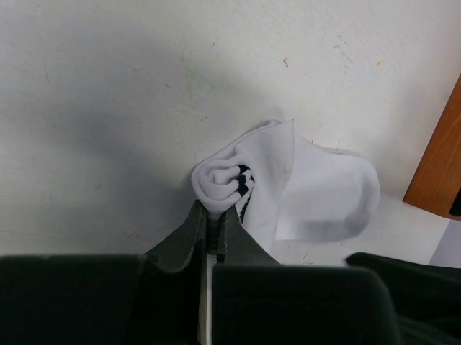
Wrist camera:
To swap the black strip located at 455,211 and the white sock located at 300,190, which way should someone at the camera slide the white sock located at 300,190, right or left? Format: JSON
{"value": "right"}

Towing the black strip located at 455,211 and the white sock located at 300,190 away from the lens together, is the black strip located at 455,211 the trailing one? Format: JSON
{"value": "no"}

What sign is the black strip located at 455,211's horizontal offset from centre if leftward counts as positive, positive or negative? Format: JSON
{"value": "negative"}

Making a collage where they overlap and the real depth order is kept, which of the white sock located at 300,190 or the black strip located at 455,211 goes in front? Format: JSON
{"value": "the white sock"}

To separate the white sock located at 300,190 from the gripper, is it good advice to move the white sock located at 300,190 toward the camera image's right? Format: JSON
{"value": "yes"}

